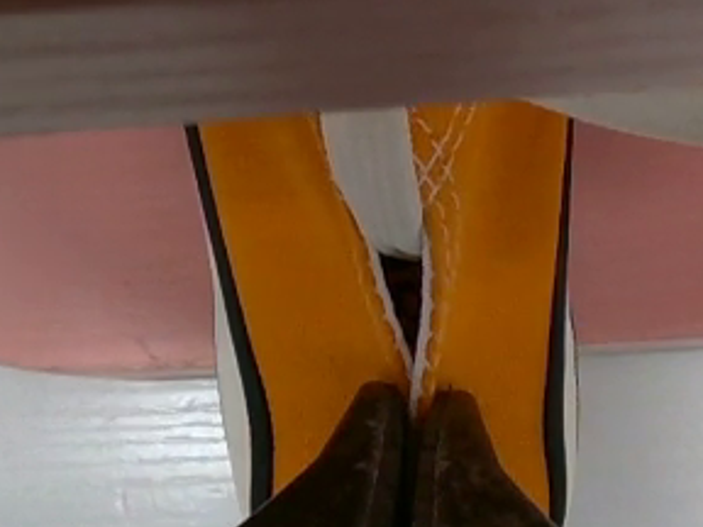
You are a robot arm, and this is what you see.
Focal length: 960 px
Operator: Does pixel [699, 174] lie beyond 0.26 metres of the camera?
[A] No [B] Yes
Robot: [A]
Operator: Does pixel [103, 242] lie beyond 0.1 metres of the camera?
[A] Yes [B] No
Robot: [A]
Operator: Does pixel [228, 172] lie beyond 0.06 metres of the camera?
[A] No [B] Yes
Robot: [B]
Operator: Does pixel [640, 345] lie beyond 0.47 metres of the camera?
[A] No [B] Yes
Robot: [A]
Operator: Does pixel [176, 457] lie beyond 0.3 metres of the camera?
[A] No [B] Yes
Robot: [A]
